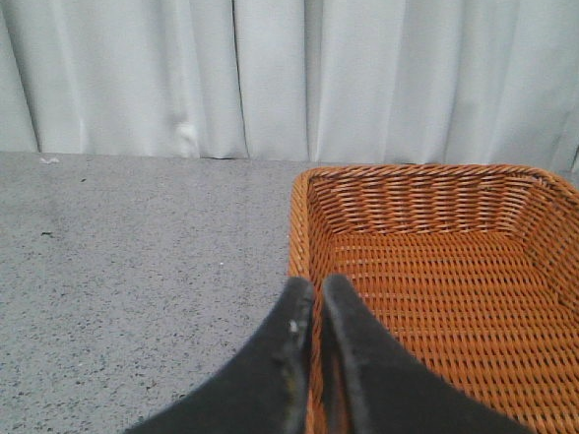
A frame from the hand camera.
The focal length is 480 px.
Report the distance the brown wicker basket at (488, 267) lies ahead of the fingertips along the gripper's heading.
26.3 centimeters.
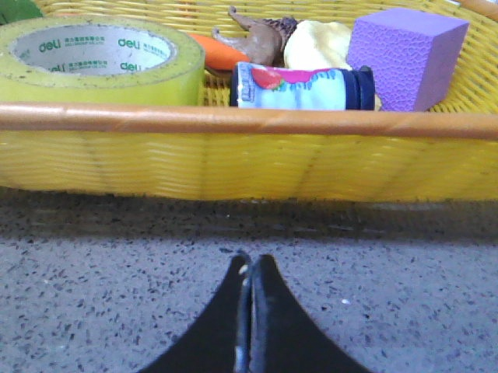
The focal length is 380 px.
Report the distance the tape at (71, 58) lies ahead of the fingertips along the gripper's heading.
14.9 centimeters.
